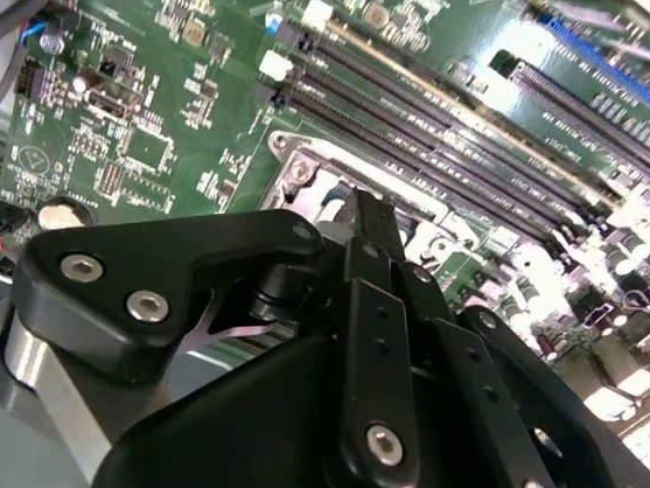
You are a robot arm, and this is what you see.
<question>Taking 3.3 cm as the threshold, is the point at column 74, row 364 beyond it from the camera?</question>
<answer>Yes.</answer>
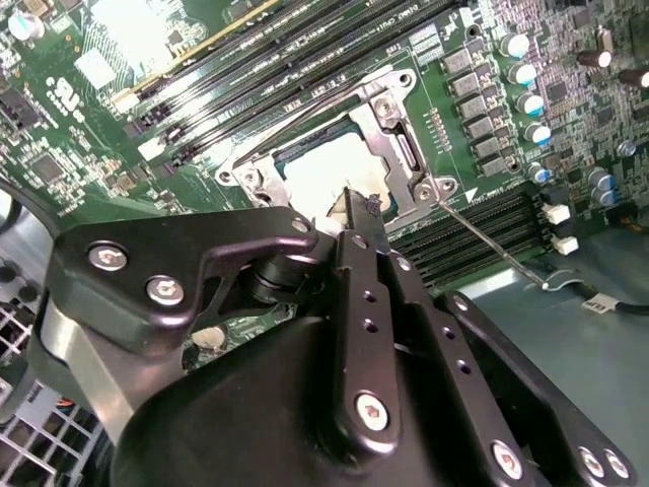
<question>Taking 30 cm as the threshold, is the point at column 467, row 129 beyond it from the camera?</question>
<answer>No.</answer>
